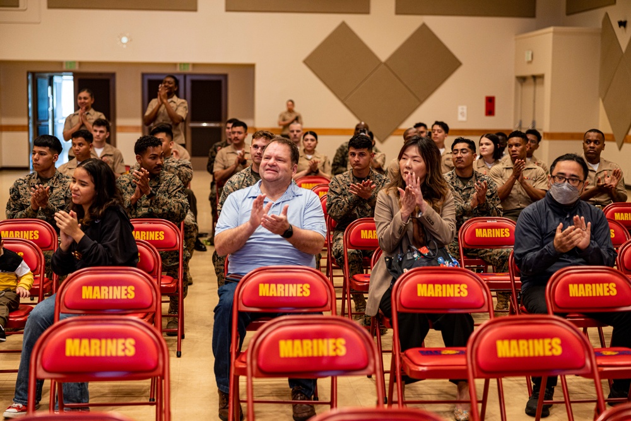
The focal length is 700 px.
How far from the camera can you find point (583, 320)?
3803 mm

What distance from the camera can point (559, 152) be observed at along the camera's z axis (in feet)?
42.7

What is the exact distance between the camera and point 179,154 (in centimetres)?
848

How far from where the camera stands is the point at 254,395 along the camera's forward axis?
13.2ft

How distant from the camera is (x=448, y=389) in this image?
4.20 m

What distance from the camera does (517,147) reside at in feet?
22.1

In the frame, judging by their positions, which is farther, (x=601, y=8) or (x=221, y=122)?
(x=221, y=122)

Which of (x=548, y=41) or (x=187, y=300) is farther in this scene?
(x=548, y=41)

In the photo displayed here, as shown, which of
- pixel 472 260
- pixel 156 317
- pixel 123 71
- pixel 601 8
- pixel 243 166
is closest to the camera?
pixel 156 317

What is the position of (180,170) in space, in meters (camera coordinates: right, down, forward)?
(-1.35, -0.40, 7.00)

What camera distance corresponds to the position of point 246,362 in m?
2.85

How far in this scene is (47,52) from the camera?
42.5 ft

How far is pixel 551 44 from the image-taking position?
41.3 feet

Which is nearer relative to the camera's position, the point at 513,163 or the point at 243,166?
the point at 513,163

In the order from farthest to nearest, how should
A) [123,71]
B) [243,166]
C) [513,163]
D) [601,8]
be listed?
[123,71] → [601,8] → [243,166] → [513,163]

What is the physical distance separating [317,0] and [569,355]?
11.6 meters

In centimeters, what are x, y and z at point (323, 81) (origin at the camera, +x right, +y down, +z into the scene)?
(15, -249, 1357)

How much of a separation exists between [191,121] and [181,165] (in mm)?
10138

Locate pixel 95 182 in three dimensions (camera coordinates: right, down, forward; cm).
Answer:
(-123, -16, 391)

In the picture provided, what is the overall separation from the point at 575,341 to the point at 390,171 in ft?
14.8

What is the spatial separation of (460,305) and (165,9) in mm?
11071

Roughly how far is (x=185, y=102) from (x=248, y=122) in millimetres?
6389

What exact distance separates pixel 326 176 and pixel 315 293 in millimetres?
5265
